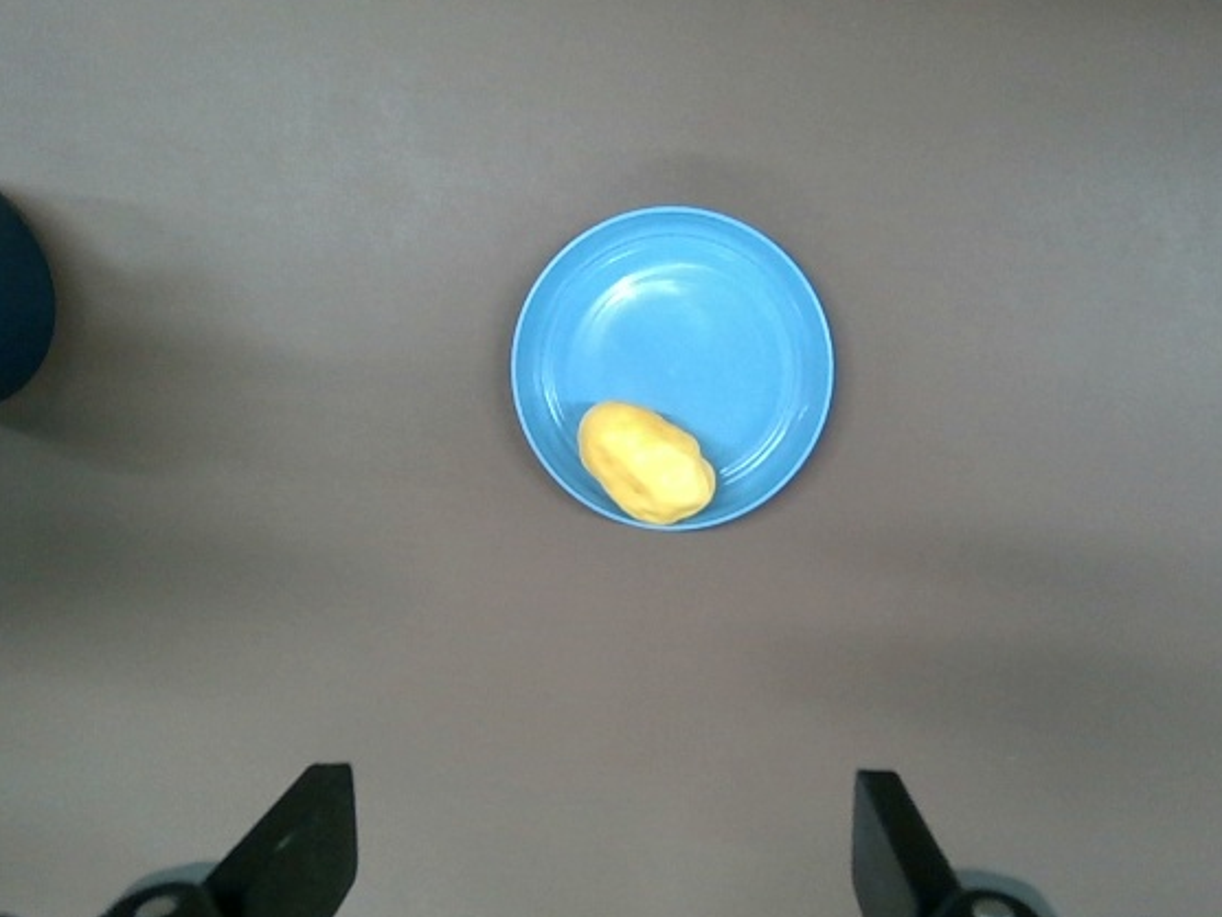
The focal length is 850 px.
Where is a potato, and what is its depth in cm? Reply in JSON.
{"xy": [646, 463], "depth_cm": 50.6}
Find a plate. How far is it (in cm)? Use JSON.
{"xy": [685, 312], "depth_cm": 53.4}
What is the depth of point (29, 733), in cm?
62.1
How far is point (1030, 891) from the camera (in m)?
0.59
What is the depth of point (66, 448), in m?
0.58
